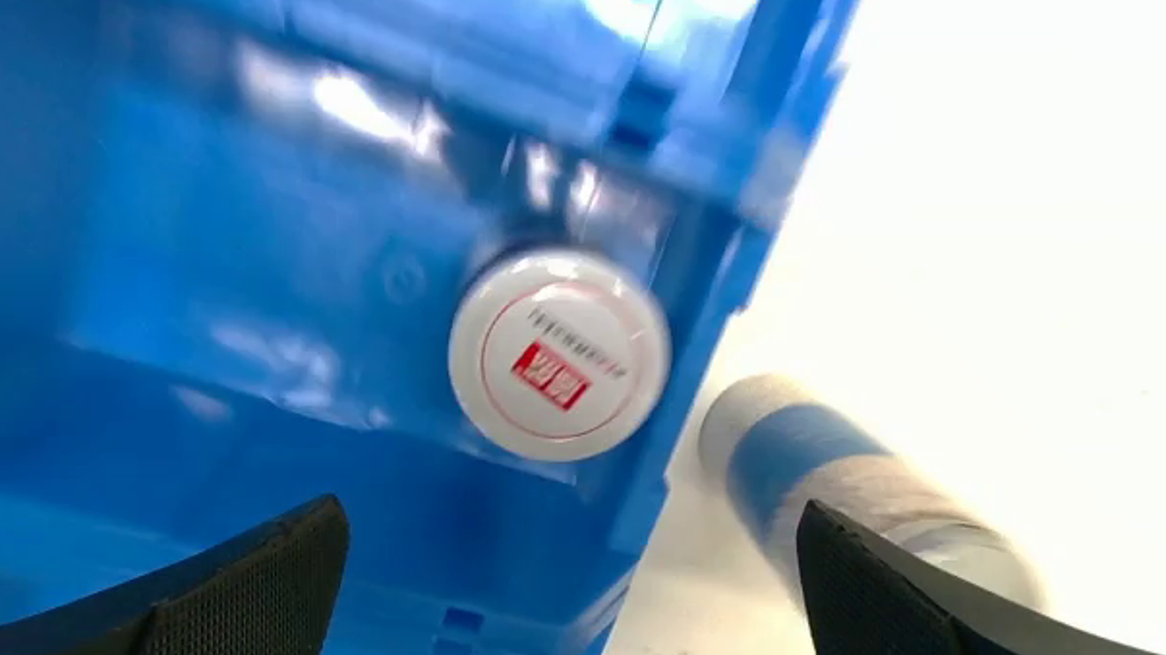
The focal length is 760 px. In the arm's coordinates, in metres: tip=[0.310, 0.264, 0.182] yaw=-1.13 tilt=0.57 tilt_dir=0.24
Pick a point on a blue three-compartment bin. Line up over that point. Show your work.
Blue three-compartment bin: pixel (260, 165)
Where the gripper would land: (547, 410)
Offset right in the picture ≈ -0.098 m
Offset up in the picture ≈ 0.067 m
Picture right, in the arm's axes = (cos(yaw), sin(yaw)) = (cos(-1.13), sin(-1.13)) = (0.427, -0.904)
Picture up, in the arm's axes = (-sin(yaw), cos(yaw)) = (0.904, 0.427)
Move = offset right × picture right + offset up × picture up = -0.098 × (0.427, -0.904) + 0.067 × (0.904, 0.427) = (0.019, 0.117) m
Target = tip + move = (0.310, 0.264) + (0.019, 0.117) = (0.329, 0.381) m
Length of the move = √(0.019² + 0.117²) = 0.119 m
Lined up to begin with (within 0.02 m)? 0.119 ≥ 0.02, so no
